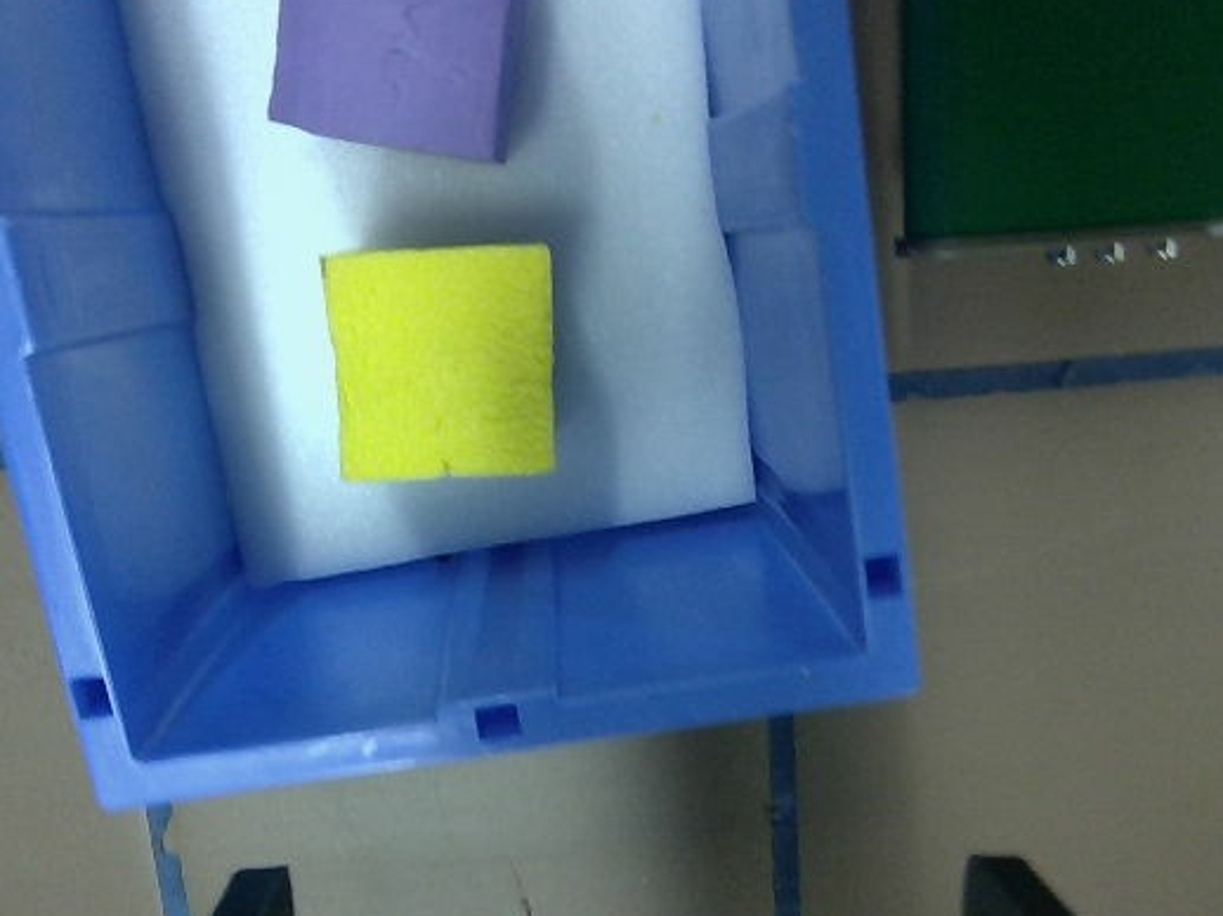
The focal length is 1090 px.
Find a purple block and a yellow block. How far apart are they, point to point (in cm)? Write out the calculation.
Purple block: pixel (400, 36), depth ~ 30.0 cm
Yellow block: pixel (442, 362), depth ~ 30.5 cm
Difference across the image ~ 9.0 cm
Depth difference = 30.5 - 30.0 = 0.5 cm
Distance = sqrt(difference across the image**2 + depth difference**2) = sqrt(9.0**2 + 0.5**2) = 9.0 cm
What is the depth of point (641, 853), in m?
0.439
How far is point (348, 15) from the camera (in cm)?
29.9
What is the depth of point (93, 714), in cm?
27.4
